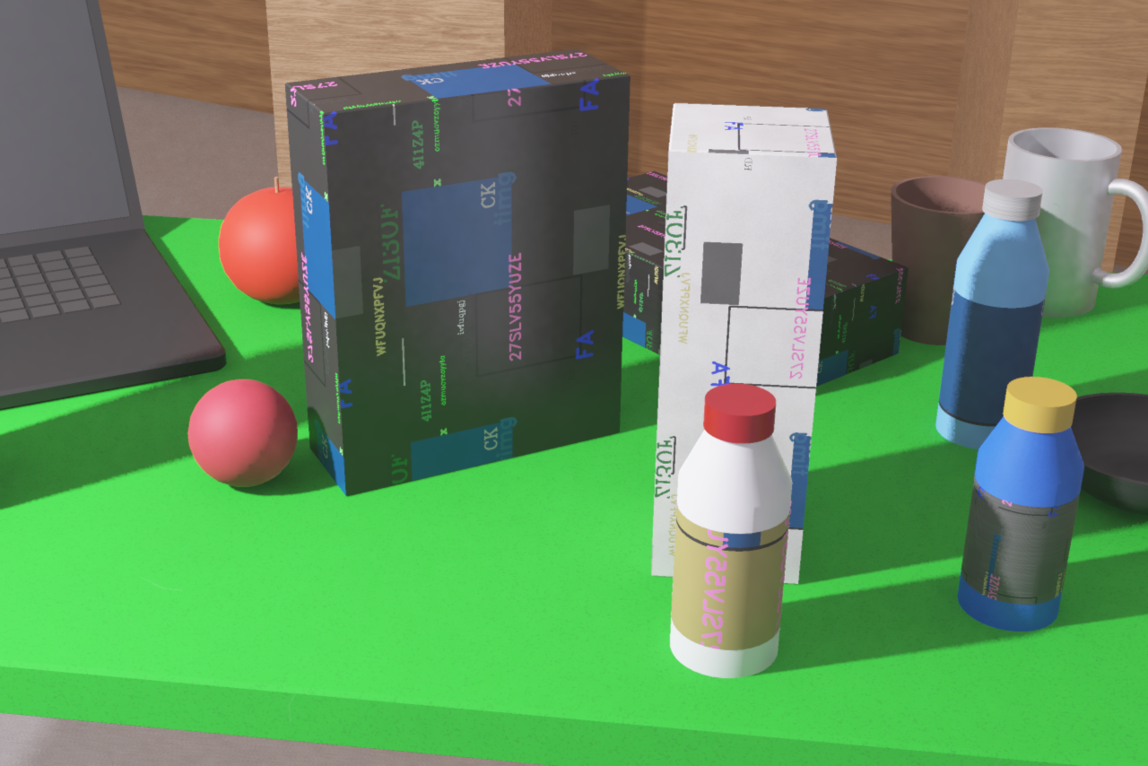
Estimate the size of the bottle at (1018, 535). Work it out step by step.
True span ≈ 11.9 cm
Opposite edges: (1003, 628), (1044, 378)
Apparent span = sqrt((1044 - 1003)^2 + (628 - 378)^2) = 253 px
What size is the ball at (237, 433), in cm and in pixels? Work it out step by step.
True span ≈ 5.5 cm
Opposite edges: (188, 433), (297, 433)
Apparent span = 297 - 188 = 109 px
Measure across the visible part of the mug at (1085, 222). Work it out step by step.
True span ≈ 11.3 cm
Opposite edges: (1059, 128), (1104, 286)
Apparent span = sqrt((1104 - 1059)^2 + (286 - 128)^2) = 164 px
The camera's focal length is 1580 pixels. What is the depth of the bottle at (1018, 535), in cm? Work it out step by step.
Distance = focal length * true span / apparent span = 1580 * 11.9 / 253 = 74.3 cm
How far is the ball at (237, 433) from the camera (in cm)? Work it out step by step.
Distance = focal length * true span / apparent span = 1580 * 5.5 / 109 = 79.7 cm
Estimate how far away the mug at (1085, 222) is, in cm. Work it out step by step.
Distance = focal length * true span / apparent span = 1580 * 11.3 / 164 = 108.9 cm
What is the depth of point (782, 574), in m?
0.689
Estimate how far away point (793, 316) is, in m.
0.702
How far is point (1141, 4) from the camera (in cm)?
218.7
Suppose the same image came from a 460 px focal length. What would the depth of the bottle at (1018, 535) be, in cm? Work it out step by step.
Distance = focal length * true span / apparent span = 460 * 11.9 / 253 = 21.6 cm
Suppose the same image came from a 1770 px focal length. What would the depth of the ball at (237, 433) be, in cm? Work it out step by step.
Distance = focal length * true span / apparent span = 1770 * 5.5 / 109 = 89.3 cm
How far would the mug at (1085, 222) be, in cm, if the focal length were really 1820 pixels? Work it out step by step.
Distance = focal length * true span / apparent span = 1820 * 11.3 / 164 = 125.4 cm
